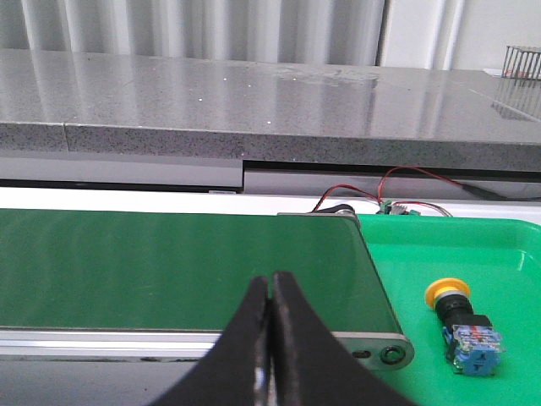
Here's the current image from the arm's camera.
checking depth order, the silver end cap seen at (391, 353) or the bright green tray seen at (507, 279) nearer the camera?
the silver end cap
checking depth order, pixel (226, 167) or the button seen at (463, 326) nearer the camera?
the button seen at (463, 326)
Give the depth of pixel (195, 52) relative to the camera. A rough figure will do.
109 centimetres
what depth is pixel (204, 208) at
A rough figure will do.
54 centimetres
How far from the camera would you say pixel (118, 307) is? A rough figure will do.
28 centimetres
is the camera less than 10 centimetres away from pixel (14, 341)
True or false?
false
